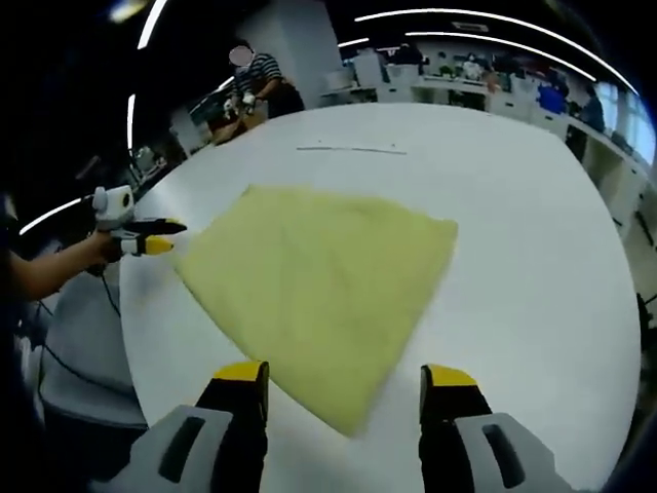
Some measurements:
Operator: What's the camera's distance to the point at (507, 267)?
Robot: 15.2 centimeters
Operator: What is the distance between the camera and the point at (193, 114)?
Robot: 336.5 centimeters
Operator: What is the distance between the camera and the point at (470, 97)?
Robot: 263.8 centimeters
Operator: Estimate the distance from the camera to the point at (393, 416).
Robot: 11.2 centimeters
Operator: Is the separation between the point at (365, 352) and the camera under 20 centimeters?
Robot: yes
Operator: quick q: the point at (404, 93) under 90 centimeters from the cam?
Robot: no
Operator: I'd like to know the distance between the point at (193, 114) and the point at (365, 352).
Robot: 592.5 centimeters
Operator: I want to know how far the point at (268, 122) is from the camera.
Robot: 102.4 centimeters
